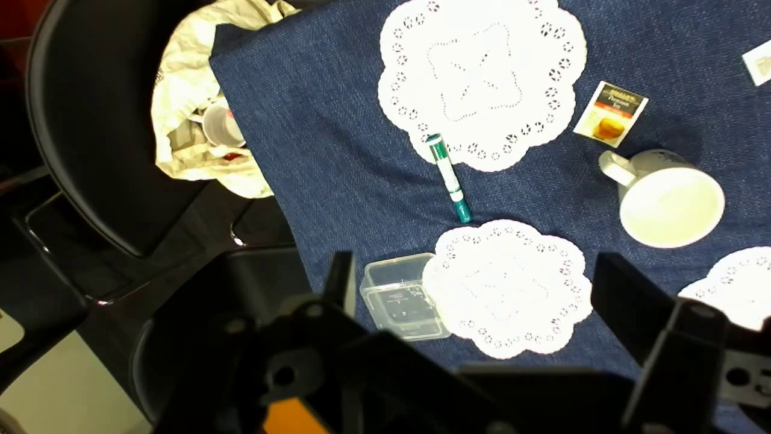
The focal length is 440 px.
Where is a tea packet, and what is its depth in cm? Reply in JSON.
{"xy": [611, 115], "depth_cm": 52.1}
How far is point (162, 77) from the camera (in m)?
0.719
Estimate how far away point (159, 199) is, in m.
0.829
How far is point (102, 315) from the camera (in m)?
2.164
